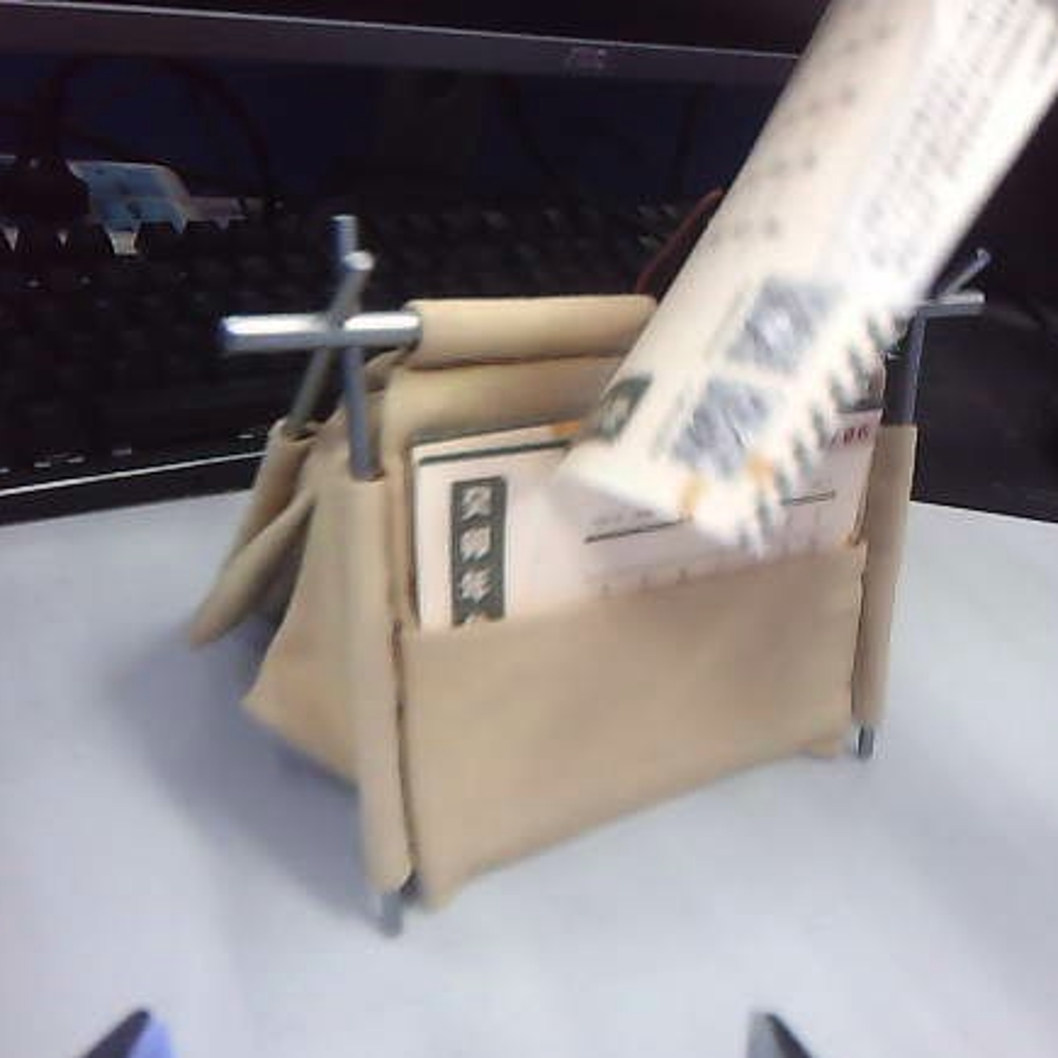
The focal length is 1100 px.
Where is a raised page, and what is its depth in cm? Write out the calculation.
Position in the image: (857, 242)
Edge pixels: (730, 190), (915, 308)
Apparent span = sqrt((915 - 730)^2 + (308 - 190)^2) = 219 px
Actual span ≈ 4.6 cm
Depth = focal length * actual span / apparent span = 1100 * 4.6 / 219 = 23.1 cm
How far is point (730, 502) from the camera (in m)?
0.220
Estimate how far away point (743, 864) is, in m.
0.346
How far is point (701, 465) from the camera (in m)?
0.223
